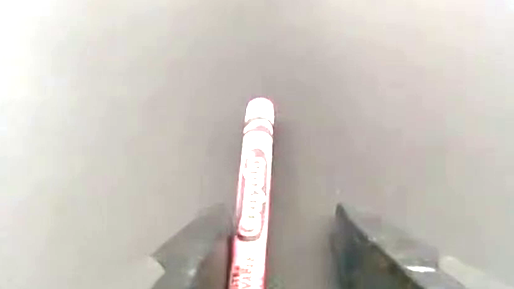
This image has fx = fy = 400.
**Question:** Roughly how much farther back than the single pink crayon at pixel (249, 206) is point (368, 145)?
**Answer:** approx. 0.8 inches

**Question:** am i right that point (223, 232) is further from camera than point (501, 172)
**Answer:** no

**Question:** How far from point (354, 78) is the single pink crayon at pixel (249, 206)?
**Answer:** approx. 2.5 inches

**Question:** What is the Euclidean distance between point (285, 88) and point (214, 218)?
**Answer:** approx. 2.4 inches

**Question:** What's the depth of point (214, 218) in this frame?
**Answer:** approx. 3.6 inches

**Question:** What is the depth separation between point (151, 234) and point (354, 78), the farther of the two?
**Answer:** approx. 1.2 inches

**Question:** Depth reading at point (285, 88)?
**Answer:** approx. 5.4 inches

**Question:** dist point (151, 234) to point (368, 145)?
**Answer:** approx. 2.7 inches

